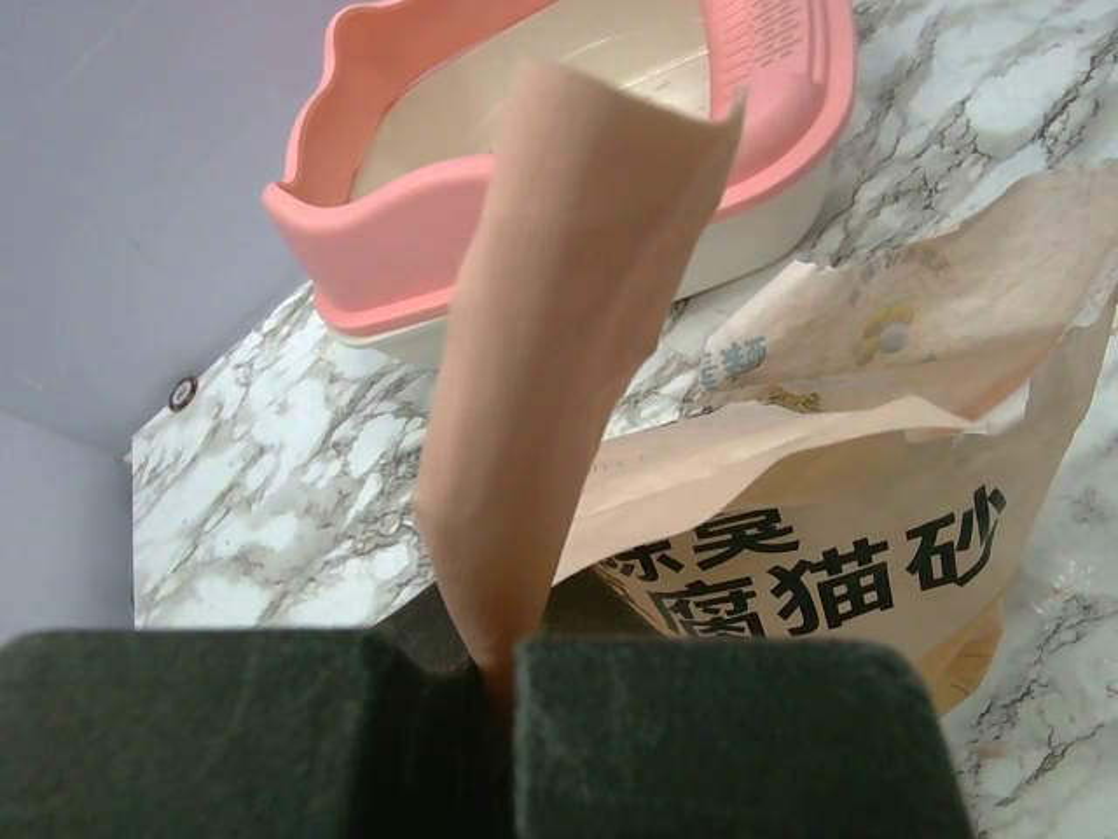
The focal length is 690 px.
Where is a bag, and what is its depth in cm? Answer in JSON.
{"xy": [851, 488], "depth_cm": 14.6}
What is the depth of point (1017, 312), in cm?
14.9
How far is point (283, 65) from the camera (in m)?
0.561
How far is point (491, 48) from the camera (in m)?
0.540
